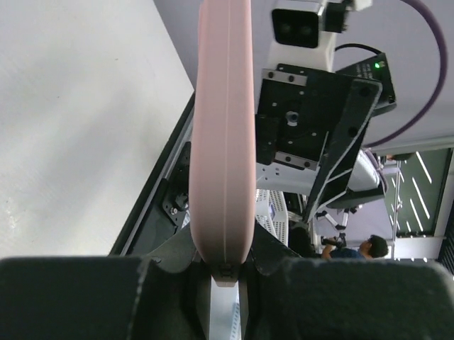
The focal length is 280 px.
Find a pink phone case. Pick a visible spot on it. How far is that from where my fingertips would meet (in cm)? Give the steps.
Where the fingertips would meet: pixel (225, 206), depth ≈ 14.9 cm
Pink phone case: pixel (223, 149), depth ≈ 6.3 cm
Ahead = object depth - fingertip depth = 6.3 - 14.9 = -8.6 cm
Right of the fingertips ≈ 0.0 cm
Down from the fingertips ≈ -2.3 cm
Straight-line distance = √(ahead² + right² + down²) = √((-8.6)² + 0.0² + (-2.3)²) = 8.9 cm
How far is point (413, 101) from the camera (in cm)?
70.8
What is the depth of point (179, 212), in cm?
57.2
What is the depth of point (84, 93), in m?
0.387
